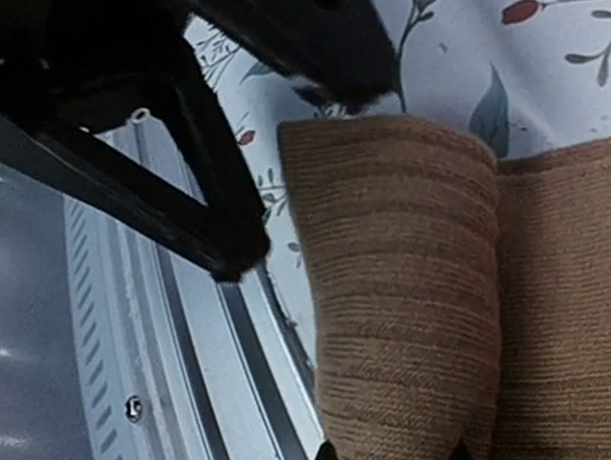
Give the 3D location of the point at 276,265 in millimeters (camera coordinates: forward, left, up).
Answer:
(162, 9, -10)

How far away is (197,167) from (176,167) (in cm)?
10.1

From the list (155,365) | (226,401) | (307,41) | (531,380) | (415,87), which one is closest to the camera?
(307,41)

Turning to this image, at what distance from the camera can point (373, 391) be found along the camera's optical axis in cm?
8.2

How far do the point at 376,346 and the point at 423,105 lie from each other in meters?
0.075

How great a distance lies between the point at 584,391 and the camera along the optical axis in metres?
0.089

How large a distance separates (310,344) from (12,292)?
0.320m

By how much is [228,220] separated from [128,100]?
0.049 metres

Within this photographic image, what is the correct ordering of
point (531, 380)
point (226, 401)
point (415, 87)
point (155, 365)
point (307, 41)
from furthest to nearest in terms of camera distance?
1. point (155, 365)
2. point (226, 401)
3. point (415, 87)
4. point (531, 380)
5. point (307, 41)

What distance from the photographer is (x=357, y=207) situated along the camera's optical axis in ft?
0.302

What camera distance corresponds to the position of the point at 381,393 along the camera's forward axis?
0.081m

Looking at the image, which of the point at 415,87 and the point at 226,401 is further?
the point at 226,401

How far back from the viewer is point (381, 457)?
3.04 inches

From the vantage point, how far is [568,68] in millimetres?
109

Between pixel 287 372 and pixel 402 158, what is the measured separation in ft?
0.257

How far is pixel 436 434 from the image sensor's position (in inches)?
3.08

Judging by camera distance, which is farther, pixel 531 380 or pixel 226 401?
pixel 226 401

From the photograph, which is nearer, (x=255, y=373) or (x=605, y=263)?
(x=605, y=263)

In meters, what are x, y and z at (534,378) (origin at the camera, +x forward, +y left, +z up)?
(0.097, -0.043, -0.029)

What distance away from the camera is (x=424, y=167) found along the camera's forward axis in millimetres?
92

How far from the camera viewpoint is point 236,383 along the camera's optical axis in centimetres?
16.2

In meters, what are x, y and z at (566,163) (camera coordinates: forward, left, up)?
(0.103, -0.053, 0.013)

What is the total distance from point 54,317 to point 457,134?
0.265 meters
